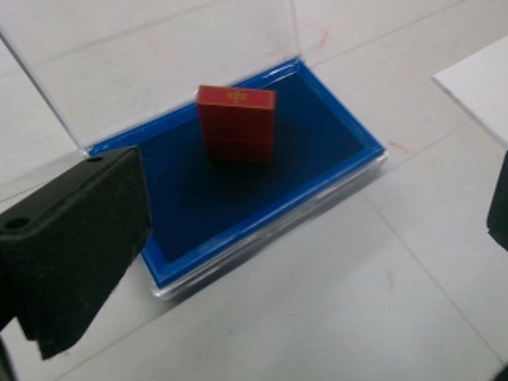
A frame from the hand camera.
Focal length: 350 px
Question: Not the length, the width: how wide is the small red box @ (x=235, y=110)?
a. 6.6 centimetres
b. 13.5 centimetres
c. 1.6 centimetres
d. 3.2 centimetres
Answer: d.

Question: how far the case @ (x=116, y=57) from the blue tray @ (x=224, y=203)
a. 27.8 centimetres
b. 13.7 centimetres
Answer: b.

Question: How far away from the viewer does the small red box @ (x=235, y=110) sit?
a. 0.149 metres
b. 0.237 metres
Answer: a.

